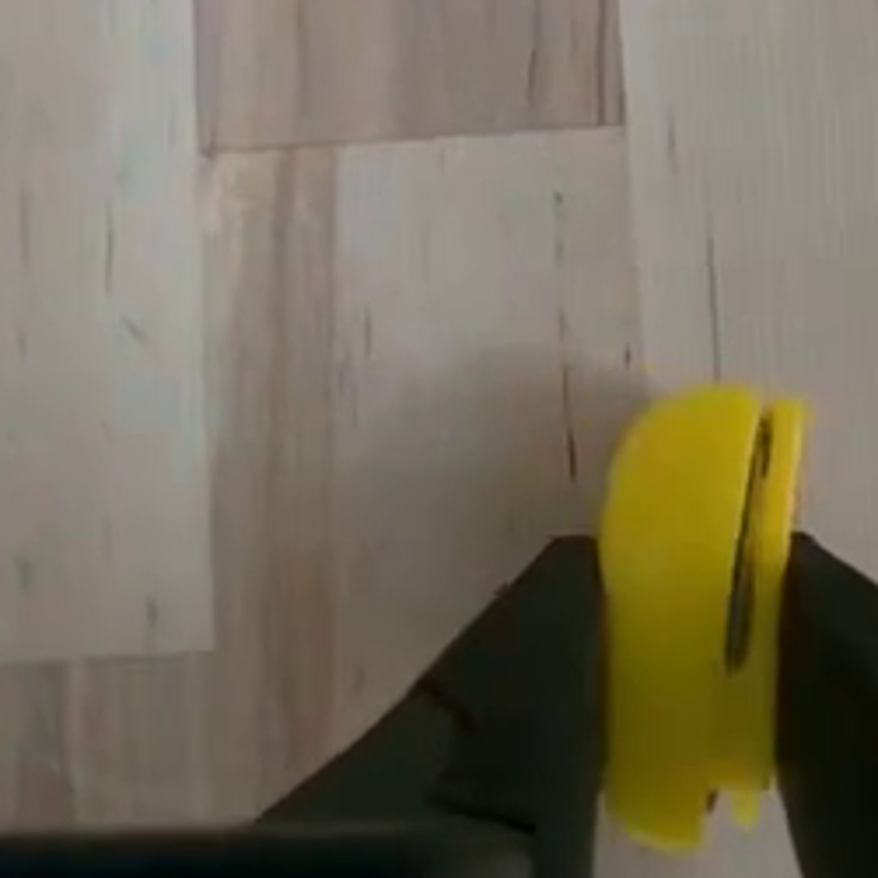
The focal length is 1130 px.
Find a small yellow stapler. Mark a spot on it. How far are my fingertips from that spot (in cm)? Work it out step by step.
Where the fingertips would meet: pixel (687, 577), depth ≈ 10.9 cm
Small yellow stapler: pixel (676, 543), depth ≈ 9.6 cm
Forward = object depth − fingertip depth = 9.6 − 10.9 = -1.3 cm
Right of the fingertips ≈ -0.2 cm
Down from the fingertips ≈ -0.5 cm
Straight-line distance = √(forward² + right² + down²) = √((-1.3)² + (-0.2)² + (-0.5)²) = 1.4 cm
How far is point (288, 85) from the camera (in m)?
0.12
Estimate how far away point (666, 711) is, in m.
0.10
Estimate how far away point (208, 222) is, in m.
0.12
